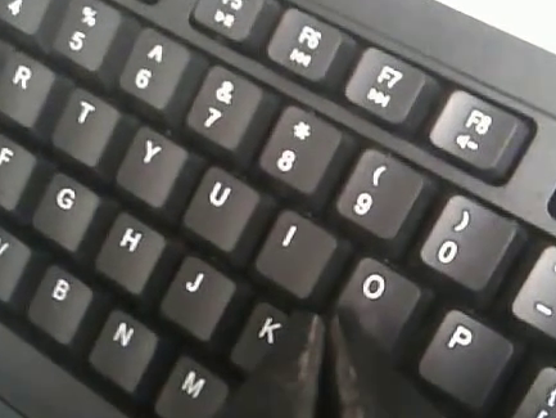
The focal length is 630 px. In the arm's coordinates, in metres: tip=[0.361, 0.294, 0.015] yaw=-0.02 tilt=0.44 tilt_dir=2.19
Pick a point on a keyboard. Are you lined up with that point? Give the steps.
Keyboard: at (168, 153)
Going straight down, the gripper lands at: (335, 381)
Gap right in the picture ≈ -0.039 m
Gap up in the picture ≈ 0.045 m
Picture right, in the arm's axes = (cos(yaw), sin(yaw)) = (cos(-0.02), sin(-0.02)) = (1.000, -0.020)
Picture up, in the arm's axes = (-sin(yaw), cos(yaw)) = (0.020, 1.000)
Move = gap right * picture right + gap up * picture up = -0.039 * (1.000, -0.020) + 0.045 * (0.020, 1.000) = (-0.038, 0.046) m
New position = tip + move = (0.361, 0.294) + (-0.038, 0.046) = (0.323, 0.340) m
Length of the move = sqrt((-0.038)^2 + 0.046^2) = 0.060 m
Lined up (within 0.02 m)? 0.060 >= 0.02, so no
